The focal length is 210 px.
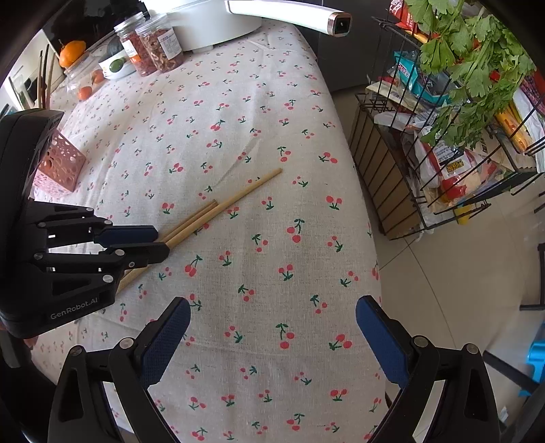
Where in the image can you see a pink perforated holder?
(63, 163)

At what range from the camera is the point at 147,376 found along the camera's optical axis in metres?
0.057

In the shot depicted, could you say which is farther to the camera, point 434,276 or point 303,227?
point 434,276

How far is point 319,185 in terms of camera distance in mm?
170

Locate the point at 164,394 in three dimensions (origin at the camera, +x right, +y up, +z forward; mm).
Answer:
(-98, -138, 130)

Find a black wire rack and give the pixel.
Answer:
(425,170)

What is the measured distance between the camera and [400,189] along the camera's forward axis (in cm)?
31.3

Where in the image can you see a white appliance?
[211, 24]

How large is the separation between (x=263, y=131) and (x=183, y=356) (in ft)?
0.725

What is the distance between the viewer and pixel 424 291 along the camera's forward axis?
446 mm

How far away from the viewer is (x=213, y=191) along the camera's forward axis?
180 millimetres

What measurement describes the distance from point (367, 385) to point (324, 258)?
11.1cm

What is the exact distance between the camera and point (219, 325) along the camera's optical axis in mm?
144

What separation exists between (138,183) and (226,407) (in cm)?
23.5

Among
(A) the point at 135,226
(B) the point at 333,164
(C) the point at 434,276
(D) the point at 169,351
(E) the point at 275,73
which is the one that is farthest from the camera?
(C) the point at 434,276

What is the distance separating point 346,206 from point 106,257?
0.600 ft

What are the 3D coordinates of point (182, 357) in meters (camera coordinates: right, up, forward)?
(-0.074, -0.094, 0.138)

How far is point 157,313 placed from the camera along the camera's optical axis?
150mm

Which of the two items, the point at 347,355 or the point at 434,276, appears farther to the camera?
the point at 434,276

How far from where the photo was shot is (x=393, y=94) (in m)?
0.251
